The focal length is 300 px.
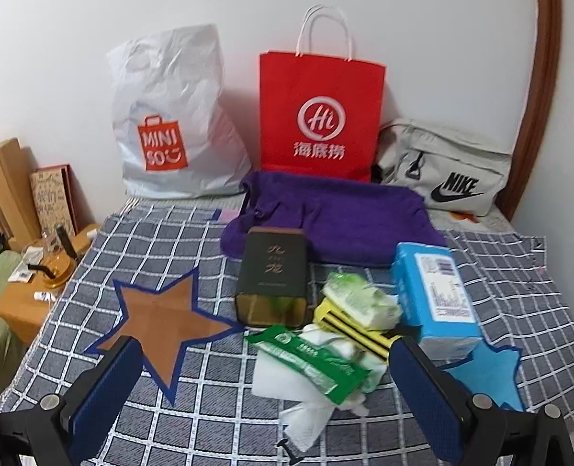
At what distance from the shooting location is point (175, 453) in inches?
8.12

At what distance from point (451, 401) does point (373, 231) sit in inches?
17.95

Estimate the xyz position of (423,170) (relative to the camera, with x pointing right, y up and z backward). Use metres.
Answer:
(0.286, 0.134, -0.558)

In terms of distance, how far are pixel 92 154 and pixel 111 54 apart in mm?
364

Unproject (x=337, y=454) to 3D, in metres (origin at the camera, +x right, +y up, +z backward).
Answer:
(0.054, -0.212, -0.223)

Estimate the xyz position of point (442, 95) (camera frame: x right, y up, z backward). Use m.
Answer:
(0.377, 0.334, -0.582)

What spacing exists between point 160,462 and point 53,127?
0.83 m

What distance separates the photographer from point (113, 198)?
2.410 ft

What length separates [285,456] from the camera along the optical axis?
21.9 centimetres

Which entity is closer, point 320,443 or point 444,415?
point 444,415

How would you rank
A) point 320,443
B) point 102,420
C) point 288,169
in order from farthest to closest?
point 288,169 → point 320,443 → point 102,420

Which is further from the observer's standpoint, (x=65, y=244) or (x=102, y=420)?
(x=65, y=244)

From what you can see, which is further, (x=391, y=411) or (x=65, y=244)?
(x=65, y=244)

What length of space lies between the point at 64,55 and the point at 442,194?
954 mm

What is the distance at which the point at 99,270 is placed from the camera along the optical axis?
0.38m

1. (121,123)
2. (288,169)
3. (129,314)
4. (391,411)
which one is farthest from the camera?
(288,169)

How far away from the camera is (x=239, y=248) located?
1.383ft

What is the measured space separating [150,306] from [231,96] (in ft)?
1.55

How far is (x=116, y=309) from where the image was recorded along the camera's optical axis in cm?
33.3

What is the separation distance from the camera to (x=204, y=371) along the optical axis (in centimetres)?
28.3

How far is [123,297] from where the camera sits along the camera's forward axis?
349 mm

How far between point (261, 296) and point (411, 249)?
0.22 m

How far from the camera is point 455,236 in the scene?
0.52 metres
